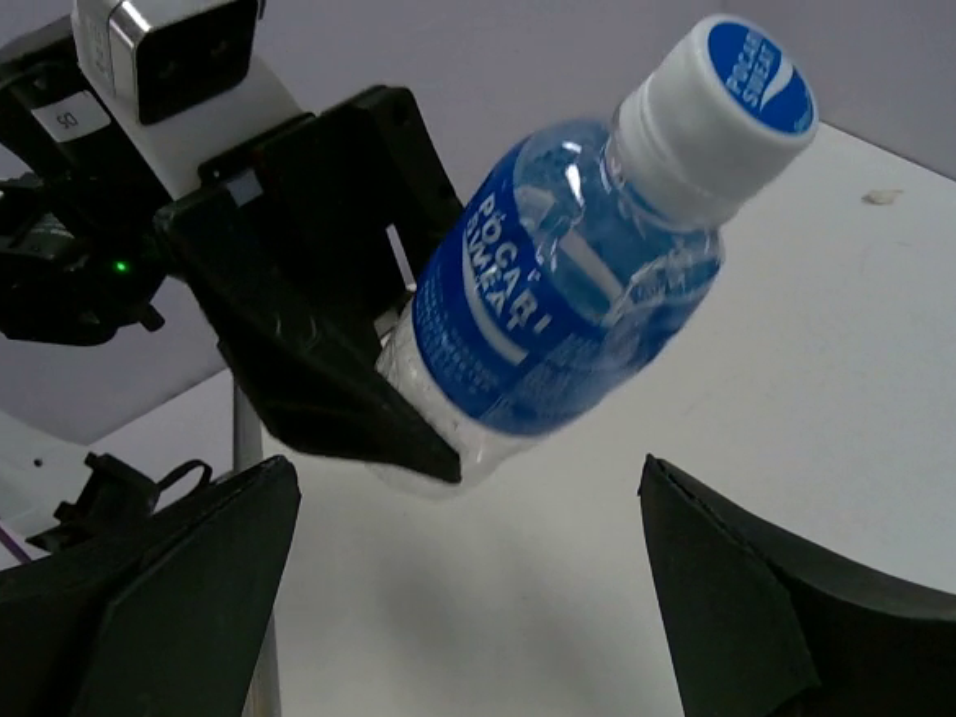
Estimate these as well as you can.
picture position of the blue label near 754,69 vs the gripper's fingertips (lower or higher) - higher
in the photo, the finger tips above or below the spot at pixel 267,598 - above
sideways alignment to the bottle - right 2.5 cm
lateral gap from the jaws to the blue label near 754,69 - right 5.2 cm
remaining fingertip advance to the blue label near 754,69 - 3.6 cm
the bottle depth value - 13.9 cm
